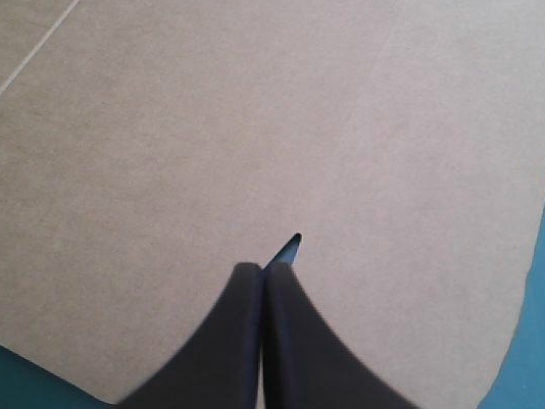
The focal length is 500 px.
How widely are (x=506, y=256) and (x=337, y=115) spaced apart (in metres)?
0.104

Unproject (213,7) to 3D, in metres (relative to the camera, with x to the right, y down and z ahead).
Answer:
(-0.034, -0.116, 0.289)

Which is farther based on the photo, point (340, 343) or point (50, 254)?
point (50, 254)

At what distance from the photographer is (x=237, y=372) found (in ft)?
0.249

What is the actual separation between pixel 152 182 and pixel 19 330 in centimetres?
8.7

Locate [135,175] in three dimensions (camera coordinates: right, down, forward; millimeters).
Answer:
(-69, -14, 250)

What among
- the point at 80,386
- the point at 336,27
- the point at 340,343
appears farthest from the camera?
the point at 336,27

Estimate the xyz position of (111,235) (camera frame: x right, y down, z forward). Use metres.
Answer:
(-0.076, 0.014, 0.238)

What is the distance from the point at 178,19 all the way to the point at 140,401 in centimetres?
25.8

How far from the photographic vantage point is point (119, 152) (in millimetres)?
255

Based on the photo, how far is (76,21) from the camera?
0.285 meters

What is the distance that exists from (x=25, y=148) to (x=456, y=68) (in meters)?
0.231

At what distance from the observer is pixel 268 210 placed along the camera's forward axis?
0.802 feet

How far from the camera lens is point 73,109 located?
0.263 m

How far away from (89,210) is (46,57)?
0.099 metres

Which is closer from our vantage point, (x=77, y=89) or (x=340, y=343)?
(x=340, y=343)

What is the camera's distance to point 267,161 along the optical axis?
0.254m

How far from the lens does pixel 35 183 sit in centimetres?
24.7

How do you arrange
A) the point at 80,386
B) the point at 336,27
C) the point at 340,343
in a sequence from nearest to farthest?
1. the point at 340,343
2. the point at 80,386
3. the point at 336,27

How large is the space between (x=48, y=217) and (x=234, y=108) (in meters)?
0.107

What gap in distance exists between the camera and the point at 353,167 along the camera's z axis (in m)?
0.252

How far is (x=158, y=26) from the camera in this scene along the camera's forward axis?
0.927ft

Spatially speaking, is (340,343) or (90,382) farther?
(90,382)
